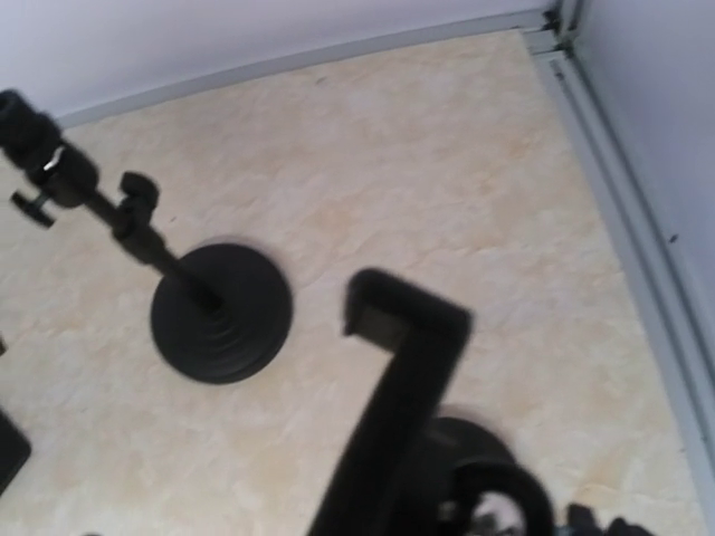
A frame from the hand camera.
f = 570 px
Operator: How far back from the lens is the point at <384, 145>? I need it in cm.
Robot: The camera sees the point at <384, 145> at a depth of 48.3 centimeters.
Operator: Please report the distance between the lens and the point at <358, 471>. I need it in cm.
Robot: The distance between the camera and the point at <358, 471> comes out to 9.1 centimeters.
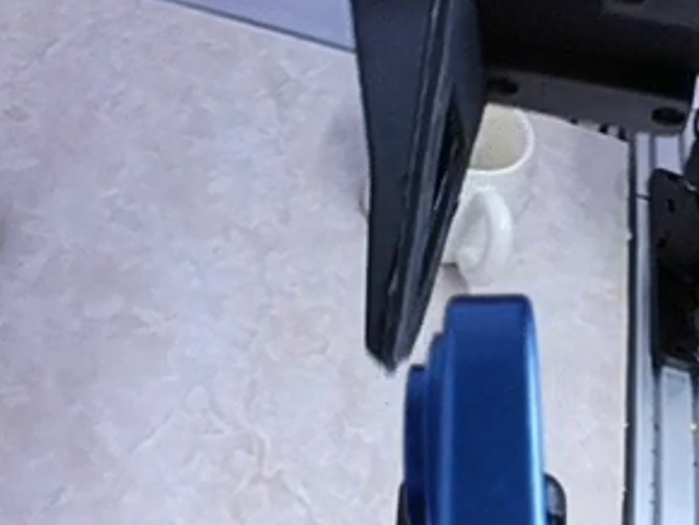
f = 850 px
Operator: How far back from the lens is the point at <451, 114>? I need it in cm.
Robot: The camera sees the point at <451, 114> at a depth of 16.4 centimeters.
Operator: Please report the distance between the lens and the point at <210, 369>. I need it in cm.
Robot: The distance between the camera and the point at <210, 369> comes out to 49.2 centimeters.
